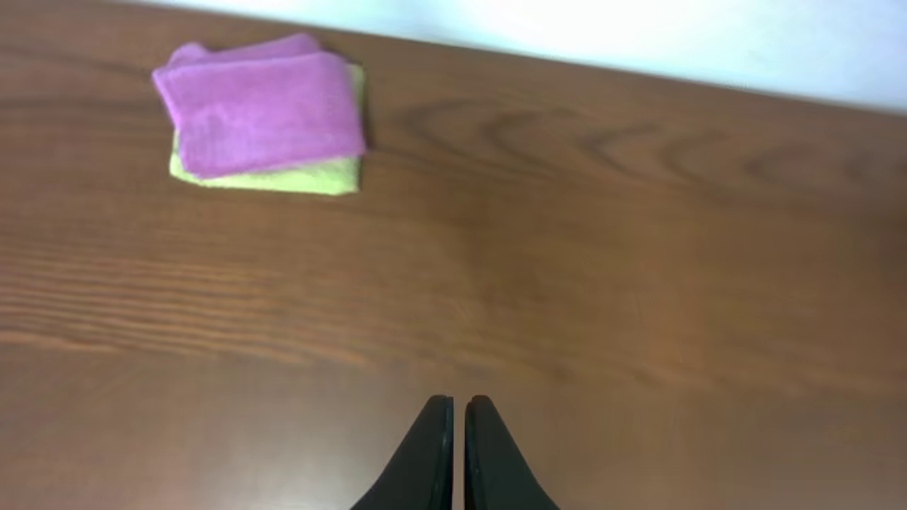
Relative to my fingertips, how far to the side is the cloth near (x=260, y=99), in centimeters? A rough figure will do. left: 17 cm
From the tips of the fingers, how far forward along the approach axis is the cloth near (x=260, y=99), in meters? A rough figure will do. 0.34 m
